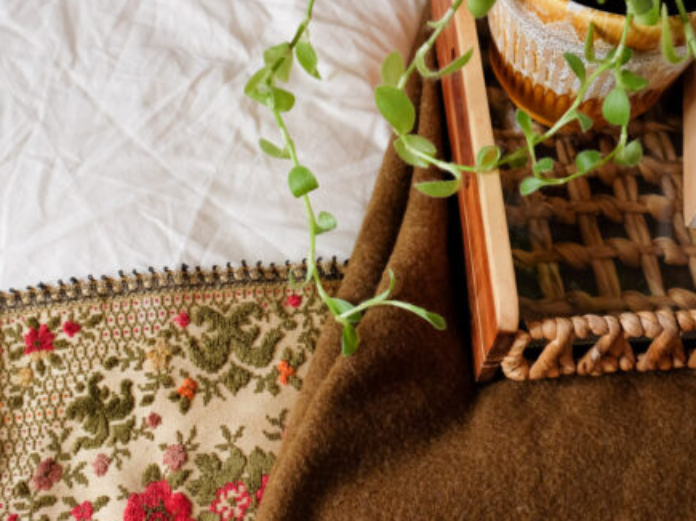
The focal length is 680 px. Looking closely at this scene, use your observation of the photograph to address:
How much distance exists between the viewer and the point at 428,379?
52cm

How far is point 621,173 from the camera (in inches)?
21.6

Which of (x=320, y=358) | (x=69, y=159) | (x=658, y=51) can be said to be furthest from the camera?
(x=69, y=159)

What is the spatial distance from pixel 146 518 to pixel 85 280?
22 cm

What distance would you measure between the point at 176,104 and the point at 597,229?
423mm

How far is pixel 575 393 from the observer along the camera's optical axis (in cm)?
51

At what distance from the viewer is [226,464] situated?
57cm

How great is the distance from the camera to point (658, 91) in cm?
51

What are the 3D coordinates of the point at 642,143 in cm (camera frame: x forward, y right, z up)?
(56, 24, 10)

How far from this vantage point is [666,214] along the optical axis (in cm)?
53

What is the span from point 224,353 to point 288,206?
0.15 m

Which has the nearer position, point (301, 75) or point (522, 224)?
point (522, 224)

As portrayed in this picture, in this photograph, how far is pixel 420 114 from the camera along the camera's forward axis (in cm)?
62

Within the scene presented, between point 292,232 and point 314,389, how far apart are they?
0.57 feet

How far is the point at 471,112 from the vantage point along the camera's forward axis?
0.51 metres

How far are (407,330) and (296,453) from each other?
12 cm

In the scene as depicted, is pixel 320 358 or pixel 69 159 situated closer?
pixel 320 358

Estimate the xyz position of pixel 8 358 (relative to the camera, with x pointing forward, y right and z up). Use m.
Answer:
(0.61, -0.31, -0.09)

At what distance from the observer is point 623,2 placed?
0.47 meters

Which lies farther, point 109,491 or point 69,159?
point 69,159

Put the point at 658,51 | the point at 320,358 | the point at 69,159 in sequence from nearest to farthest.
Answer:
1. the point at 658,51
2. the point at 320,358
3. the point at 69,159

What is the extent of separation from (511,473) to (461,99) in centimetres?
29

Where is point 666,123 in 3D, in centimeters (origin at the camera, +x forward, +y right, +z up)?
(57, 26, 11)
